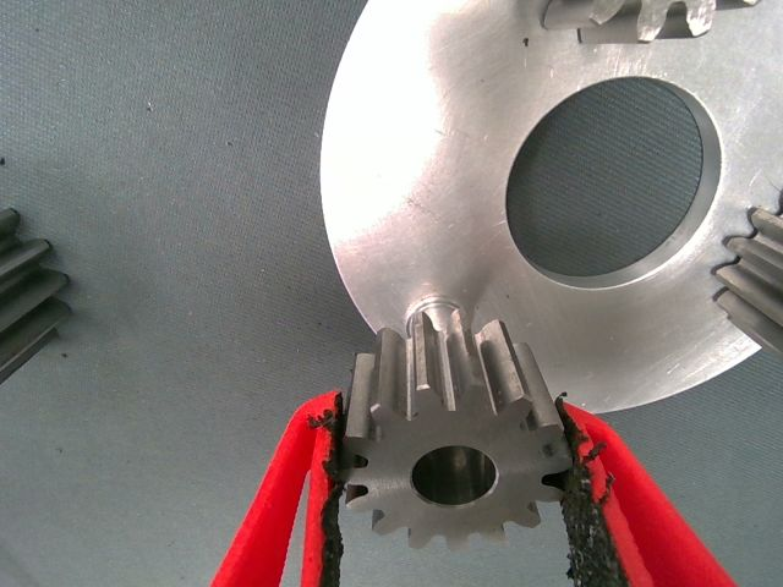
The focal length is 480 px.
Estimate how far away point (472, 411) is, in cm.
7.8
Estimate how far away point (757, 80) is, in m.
0.105
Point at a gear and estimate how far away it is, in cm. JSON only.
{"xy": [455, 439], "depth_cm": 8.0}
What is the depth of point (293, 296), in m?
0.134
